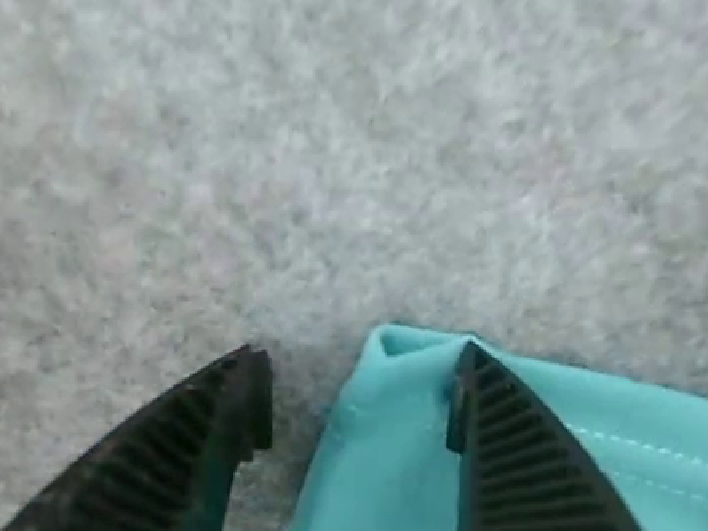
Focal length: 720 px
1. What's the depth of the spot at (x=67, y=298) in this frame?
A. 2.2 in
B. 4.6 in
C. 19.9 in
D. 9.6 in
B. 4.6 in
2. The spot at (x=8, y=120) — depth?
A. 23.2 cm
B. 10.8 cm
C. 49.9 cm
B. 10.8 cm
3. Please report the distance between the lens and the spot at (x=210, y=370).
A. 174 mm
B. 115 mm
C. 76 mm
B. 115 mm
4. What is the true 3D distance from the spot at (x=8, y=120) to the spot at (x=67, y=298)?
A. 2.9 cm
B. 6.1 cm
A. 2.9 cm
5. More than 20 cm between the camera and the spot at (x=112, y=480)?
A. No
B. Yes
A. No
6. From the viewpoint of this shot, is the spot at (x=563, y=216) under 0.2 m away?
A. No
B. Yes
B. Yes
